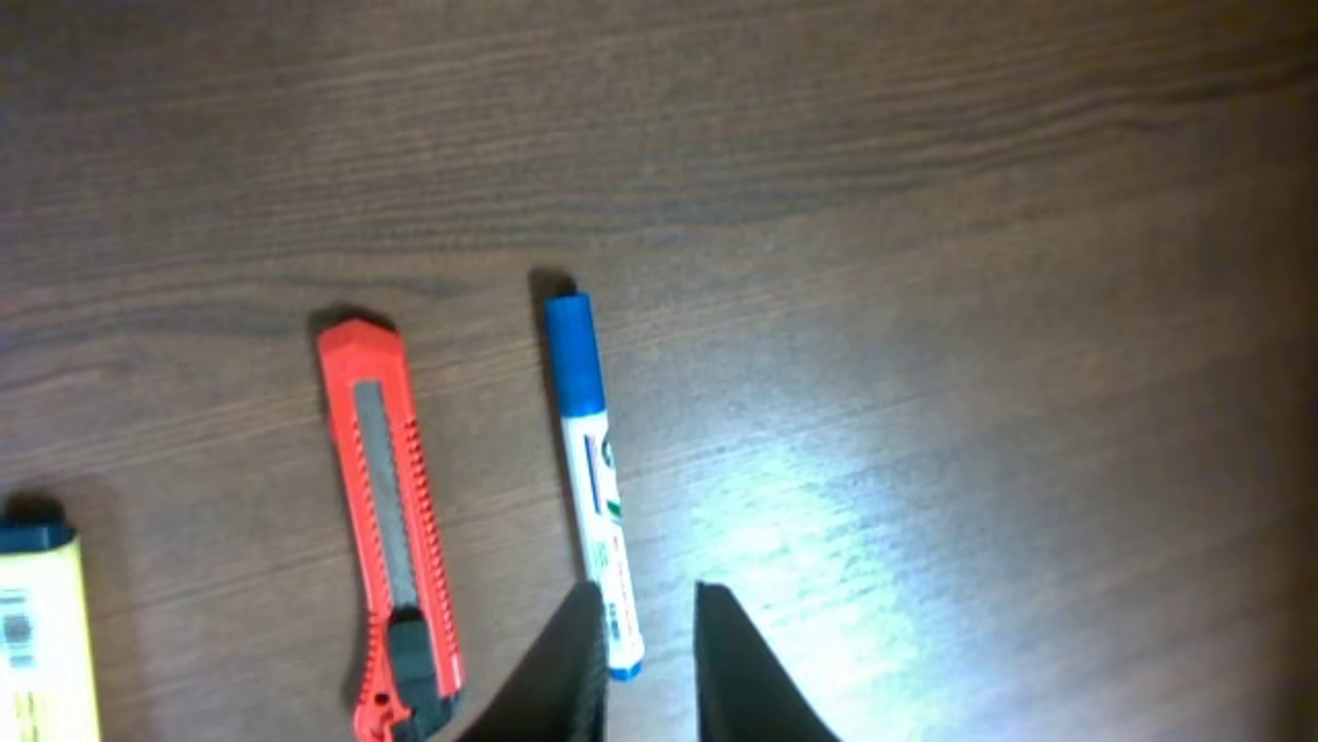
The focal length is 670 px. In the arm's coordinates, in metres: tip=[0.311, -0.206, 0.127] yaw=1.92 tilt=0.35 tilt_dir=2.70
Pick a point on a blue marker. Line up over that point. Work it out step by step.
Blue marker: pixel (573, 353)
Spot straight below the gripper: (556, 406)
Error right in the picture ≈ 0.006 m
Error up in the picture ≈ 0.017 m
Picture right, in the arm's axes = (cos(yaw), sin(yaw)) = (cos(1.92), sin(1.92)) = (-0.342, 0.940)
Picture up, in the arm's axes = (-sin(yaw), cos(yaw)) = (-0.940, -0.342)
Move = error right × picture right + error up × picture up = 0.006 × (-0.342, 0.940) + 0.017 × (-0.940, -0.342) = (-0.018, 0.000) m
Target = tip + move = (0.311, -0.206) + (-0.018, 0.000) = (0.293, -0.206) m
Length of the move = √((-0.018)² + 0.000²) = 0.018 m
Already lined up (within 0.02 m)? 0.018 < 0.02, so yes
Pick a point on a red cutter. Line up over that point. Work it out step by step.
Red cutter: pixel (414, 656)
Spot straight below the gripper: (556, 406)
Error right in the picture ≈ -0.048 m
Error up in the picture ≈ -0.083 m
Picture right, in the arm's axes = (cos(yaw), sin(yaw)) = (cos(1.92), sin(1.92)) = (-0.342, 0.940)
Picture up, in the arm's axes = (-sin(yaw), cos(yaw)) = (-0.940, -0.342)
Move = error right × picture right + error up × picture up = -0.048 × (-0.342, 0.940) + (-0.083) × (-0.940, -0.342) = (0.094, -0.017) m
Target = tip + move = (0.311, -0.206) + (0.094, -0.017) = (0.405, -0.223) m
Length of the move = √(0.094² + (-0.017)²) = 0.096 m
Already lined up (within 0.02 m)? 0.096 ≥ 0.02, so no
